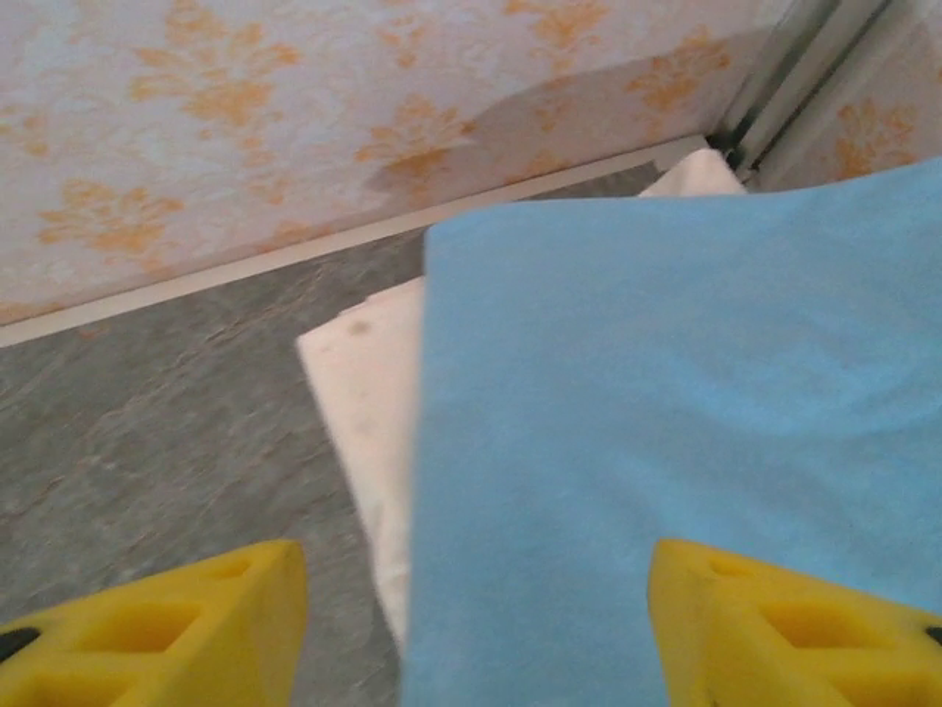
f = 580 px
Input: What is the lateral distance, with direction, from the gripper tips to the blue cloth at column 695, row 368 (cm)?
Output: right by 7.3
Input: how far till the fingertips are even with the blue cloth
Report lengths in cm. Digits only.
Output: 10.1
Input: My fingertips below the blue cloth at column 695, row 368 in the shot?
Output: yes
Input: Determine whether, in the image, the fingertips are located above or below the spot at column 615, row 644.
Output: above
